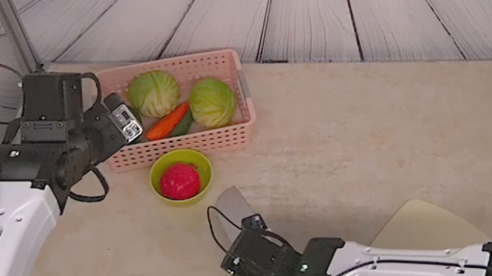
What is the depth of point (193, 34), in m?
1.213
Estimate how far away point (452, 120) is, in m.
1.135
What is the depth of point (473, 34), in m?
1.217
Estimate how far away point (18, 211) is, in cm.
50.8
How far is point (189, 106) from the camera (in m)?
1.098
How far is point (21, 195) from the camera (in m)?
0.521
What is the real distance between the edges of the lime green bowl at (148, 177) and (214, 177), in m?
0.117
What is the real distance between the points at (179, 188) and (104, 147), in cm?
25.5
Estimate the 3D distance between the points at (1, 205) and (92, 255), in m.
0.471
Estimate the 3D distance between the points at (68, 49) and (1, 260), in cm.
85.0
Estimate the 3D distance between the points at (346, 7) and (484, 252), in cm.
72.7
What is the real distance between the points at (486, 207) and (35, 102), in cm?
78.3
